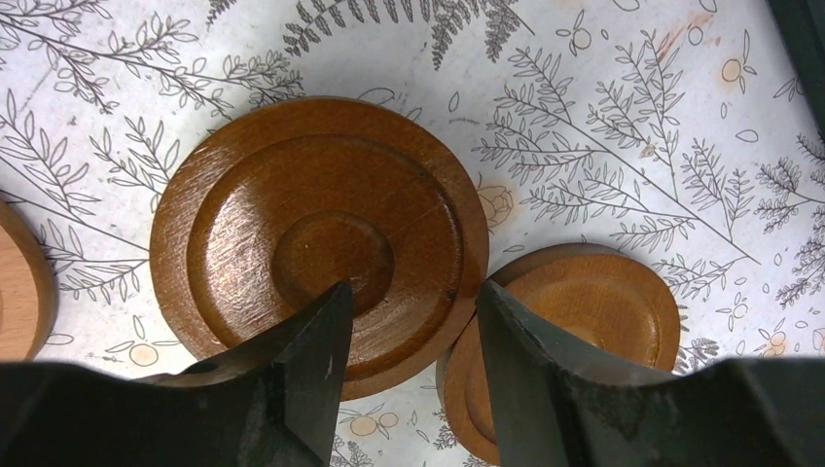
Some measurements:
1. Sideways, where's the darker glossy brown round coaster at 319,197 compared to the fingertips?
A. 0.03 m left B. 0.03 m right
A. 0.03 m left
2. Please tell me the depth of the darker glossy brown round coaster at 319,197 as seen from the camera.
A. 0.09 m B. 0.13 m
B. 0.13 m
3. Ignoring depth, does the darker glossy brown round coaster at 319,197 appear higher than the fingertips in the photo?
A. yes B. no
A. yes
